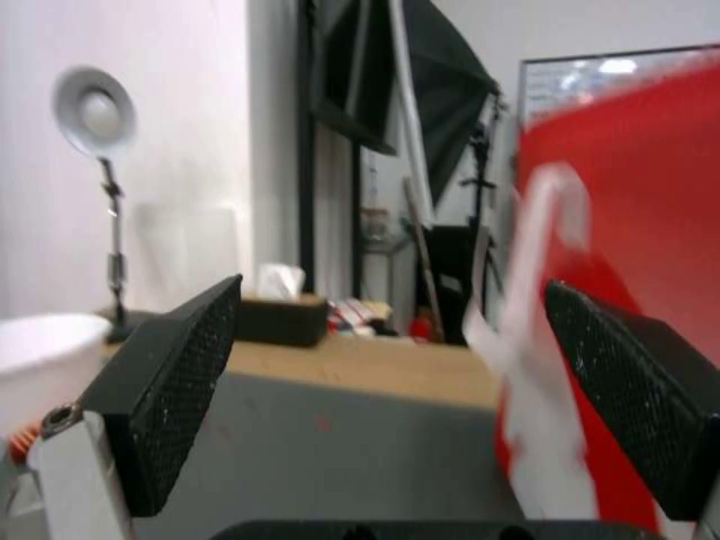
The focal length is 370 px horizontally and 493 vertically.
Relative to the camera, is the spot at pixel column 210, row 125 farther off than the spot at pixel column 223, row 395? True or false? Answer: true
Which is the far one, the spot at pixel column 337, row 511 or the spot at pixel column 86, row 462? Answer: spot at pixel column 337, row 511
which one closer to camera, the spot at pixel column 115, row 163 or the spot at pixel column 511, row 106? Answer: spot at pixel column 115, row 163
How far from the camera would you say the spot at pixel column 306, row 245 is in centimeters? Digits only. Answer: 104
